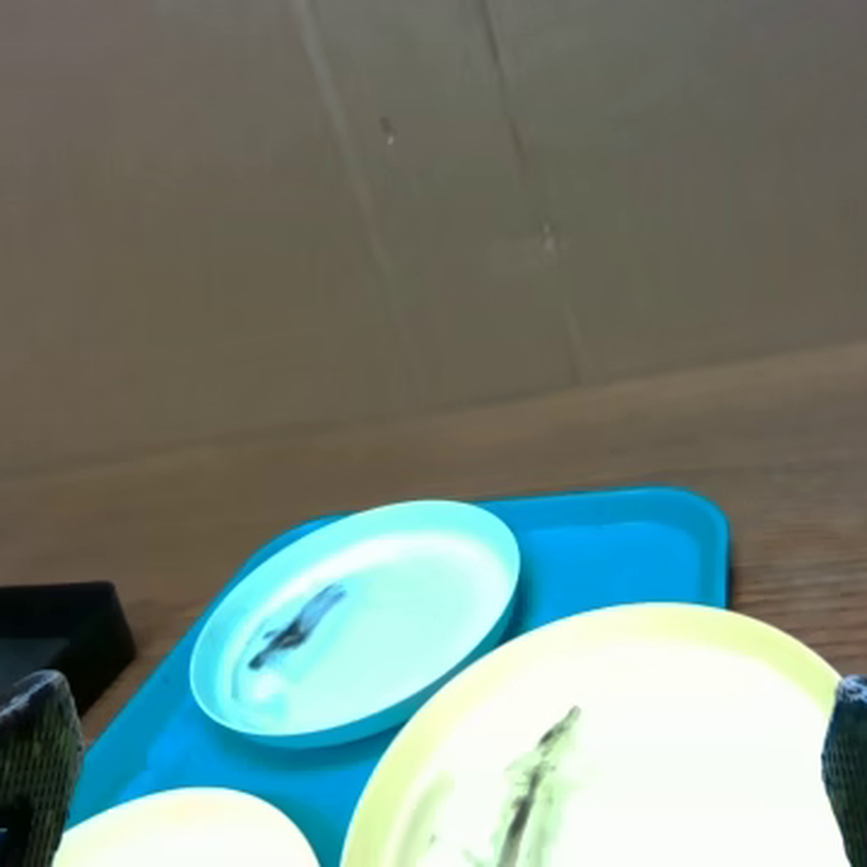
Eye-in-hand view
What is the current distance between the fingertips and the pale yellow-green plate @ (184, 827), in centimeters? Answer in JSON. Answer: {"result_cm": 29.2}
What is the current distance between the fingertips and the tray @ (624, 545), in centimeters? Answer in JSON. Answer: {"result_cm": 34.1}
